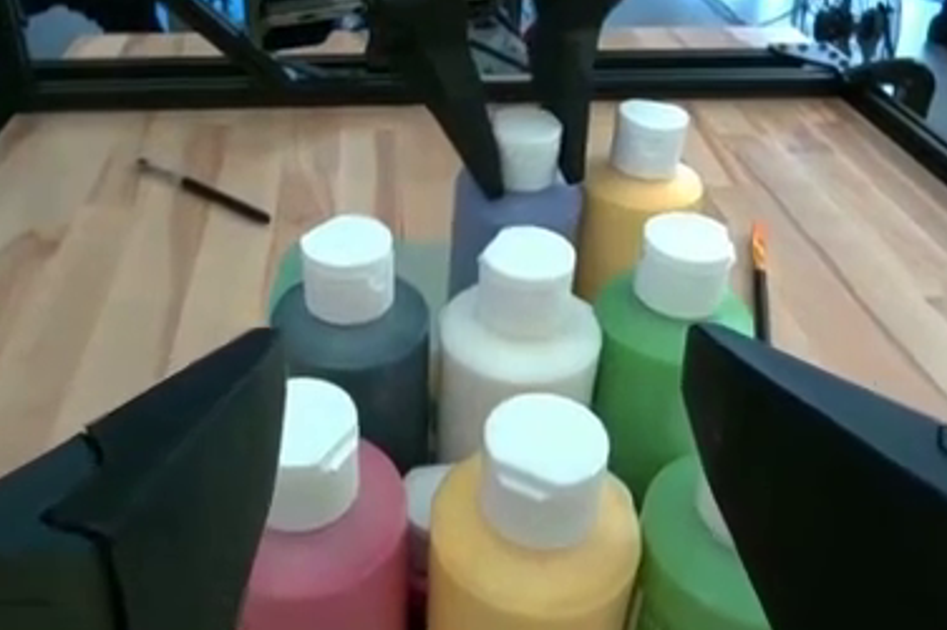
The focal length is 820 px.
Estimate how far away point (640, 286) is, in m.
0.25
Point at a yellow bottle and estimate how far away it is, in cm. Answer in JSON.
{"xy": [542, 553], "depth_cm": 17.8}
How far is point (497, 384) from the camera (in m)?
0.23
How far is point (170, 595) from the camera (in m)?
0.07
